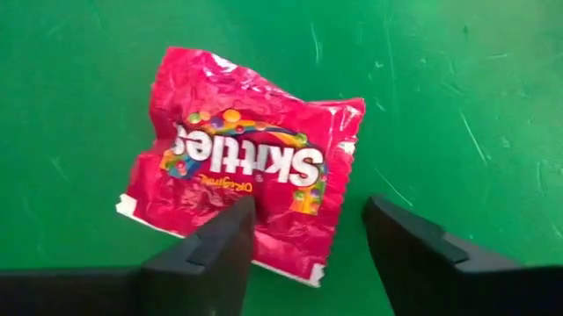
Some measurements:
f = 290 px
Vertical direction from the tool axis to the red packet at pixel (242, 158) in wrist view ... up
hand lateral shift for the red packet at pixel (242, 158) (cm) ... 2.7 to the left
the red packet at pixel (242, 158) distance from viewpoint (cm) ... 10.6
